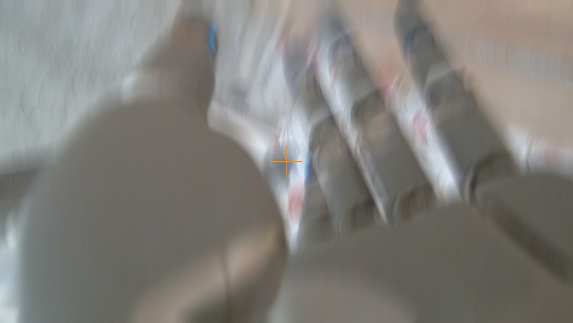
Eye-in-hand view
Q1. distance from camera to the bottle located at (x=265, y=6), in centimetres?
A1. It's about 13.5 centimeters away.

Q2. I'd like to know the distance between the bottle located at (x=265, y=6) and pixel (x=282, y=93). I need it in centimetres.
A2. ~3.5 centimeters

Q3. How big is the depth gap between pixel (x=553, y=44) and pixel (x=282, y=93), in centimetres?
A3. Roughly 3.9 centimeters.

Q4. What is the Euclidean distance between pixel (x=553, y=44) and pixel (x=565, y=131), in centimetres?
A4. My estimate is 18.0 centimeters.

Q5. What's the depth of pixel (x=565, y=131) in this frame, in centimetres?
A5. Approximately 31.7 centimeters.

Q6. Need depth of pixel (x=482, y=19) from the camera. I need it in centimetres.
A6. Somewhere near 20.6 centimeters.

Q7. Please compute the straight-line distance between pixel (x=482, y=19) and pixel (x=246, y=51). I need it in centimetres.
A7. roughly 16.6 centimeters

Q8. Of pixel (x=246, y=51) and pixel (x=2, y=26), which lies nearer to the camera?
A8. Pixel (x=246, y=51) is nearer.

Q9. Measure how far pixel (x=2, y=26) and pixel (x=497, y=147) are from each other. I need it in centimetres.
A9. I'd say 78.2 centimeters.

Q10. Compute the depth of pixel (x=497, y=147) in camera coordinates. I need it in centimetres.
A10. The camera is 9.0 centimeters from pixel (x=497, y=147).

